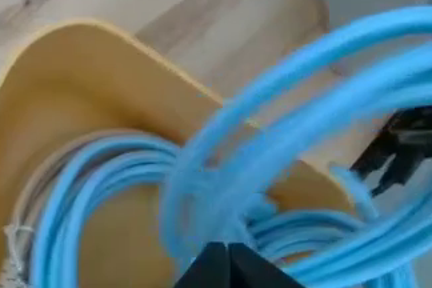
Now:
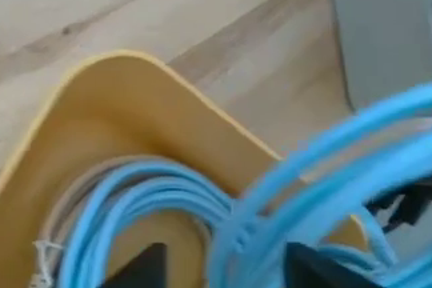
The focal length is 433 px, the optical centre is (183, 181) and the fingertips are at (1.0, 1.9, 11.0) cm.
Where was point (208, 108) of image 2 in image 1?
[173, 74]
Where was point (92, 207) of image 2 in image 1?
[62, 187]
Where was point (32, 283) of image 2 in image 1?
[3, 268]
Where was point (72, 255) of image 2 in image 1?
[43, 237]
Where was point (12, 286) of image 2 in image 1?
out of view
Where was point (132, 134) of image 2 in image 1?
[105, 108]
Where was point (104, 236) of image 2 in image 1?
[76, 216]
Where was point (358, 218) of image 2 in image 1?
[341, 182]
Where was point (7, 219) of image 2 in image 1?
out of view
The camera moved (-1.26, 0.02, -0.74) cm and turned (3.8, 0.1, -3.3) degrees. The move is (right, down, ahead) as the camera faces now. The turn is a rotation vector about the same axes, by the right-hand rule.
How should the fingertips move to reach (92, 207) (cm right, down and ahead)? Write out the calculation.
Match in image 1: (62, 187)
Lens distortion: small
Without the rotation = (62, 187) rotated by (-3.8, -0.1, 3.3) degrees = (60, 209)
Shift in x = 60 - 92 = -32 px
Pixels from centre = 60 - 183 = -123 px
Depth = (focal length * move right - pixels from centre * move ahead) / shift = (433 * (-1.26) - (-123) * (-0.74)) / (-32) = (-545.58 - 91.02) / (-32) = -636.6 / (-32) = 19.9 cm
Right of the camera = (x - centre x) * depth / focal length = (92 - 183) * 19.9 / 433 = -4.2 cm
Down from the camera = (y - centre y) * depth / focal length = (207 - 181) * 19.9 / 433 = 1.2 cm
Offset = (right, down, depth) - fingertips = (-4.2, 1.2, 19.9) - (1.0, 1.9, 11.0) = (-5.2, -0.7, 8.9) cm
Would closing now pinch that exact spot? no
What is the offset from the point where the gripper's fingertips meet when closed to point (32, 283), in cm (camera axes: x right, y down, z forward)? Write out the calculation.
Match in image 1: (3, 268)
Lens distortion: small
Without the rotation = (3, 268) rotated by (-3.8, -0.1, 3.3) degrees = (-6, 288)
Shift in x = -6 - 32 = -38 px
Pixels from centre = -6 - 183 = -189 px
Depth = (focal length * move right - pixels from centre * move ahead) / shift = (433 * (-1.26) - (-189) * (-0.74)) / (-38) = (-545.58 - 139.86) / (-38) = -685.44 / (-38) = 18.0 cm
Right of the camera = (x - centre x) * depth / focal length = (32 - 183) * 18.0 / 433 = -6.3 cm
Down from the camera = (y - centre y) * depth / focal length = (283 - 181) * 18.0 / 433 = 4.2 cm
Offset = (right, down, depth) - fingertips = (-6.3, 4.2, 18.0) - (1.0, 1.9, 11.0) = (-7.3, 2.3, 7.0) cm
Would closing now pinch that exact spot? no
